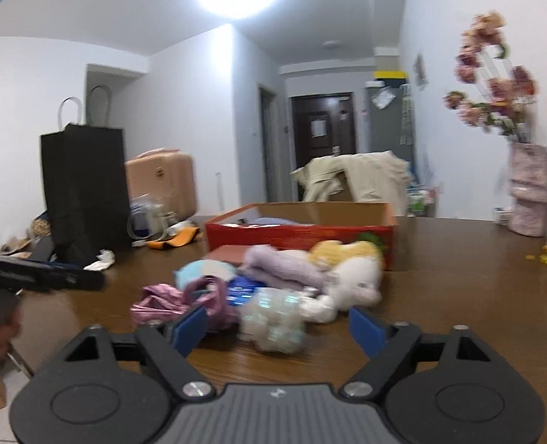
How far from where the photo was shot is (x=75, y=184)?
471 millimetres

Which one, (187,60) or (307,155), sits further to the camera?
(307,155)

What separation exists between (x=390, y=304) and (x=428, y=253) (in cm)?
21.3

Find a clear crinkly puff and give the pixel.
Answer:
(274, 321)

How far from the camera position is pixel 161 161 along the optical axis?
785 millimetres

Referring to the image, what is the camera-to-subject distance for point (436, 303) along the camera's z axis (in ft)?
0.926

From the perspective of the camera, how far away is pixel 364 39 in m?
3.118

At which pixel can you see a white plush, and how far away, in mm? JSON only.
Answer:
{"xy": [355, 280], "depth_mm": 287}

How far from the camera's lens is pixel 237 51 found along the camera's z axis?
9.530 feet

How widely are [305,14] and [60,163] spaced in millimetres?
3211

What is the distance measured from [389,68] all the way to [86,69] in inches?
155.58

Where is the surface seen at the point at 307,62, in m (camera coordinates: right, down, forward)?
(0.571, -2.814, 4.204)

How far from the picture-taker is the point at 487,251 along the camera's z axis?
0.421 m

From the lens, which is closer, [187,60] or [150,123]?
[187,60]

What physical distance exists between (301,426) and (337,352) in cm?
20.9

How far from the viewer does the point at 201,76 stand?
114.48 inches

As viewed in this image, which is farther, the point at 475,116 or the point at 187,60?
the point at 187,60

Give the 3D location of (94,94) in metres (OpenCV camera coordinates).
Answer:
(-2.967, -2.203, 3.502)

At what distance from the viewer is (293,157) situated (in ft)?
16.521
